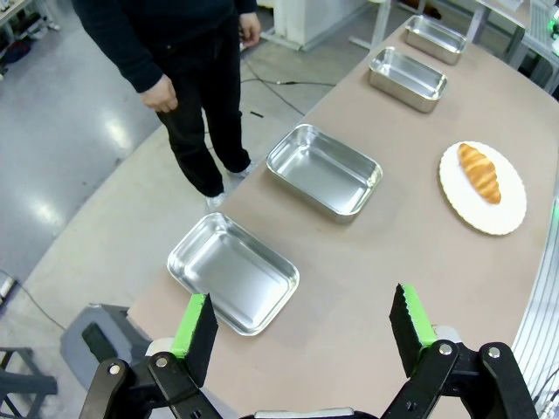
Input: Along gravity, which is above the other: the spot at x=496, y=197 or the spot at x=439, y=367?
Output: The spot at x=439, y=367 is higher.
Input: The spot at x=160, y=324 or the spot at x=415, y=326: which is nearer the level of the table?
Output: It's the spot at x=160, y=324.
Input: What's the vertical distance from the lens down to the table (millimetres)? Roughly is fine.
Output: The camera is at 507 mm.
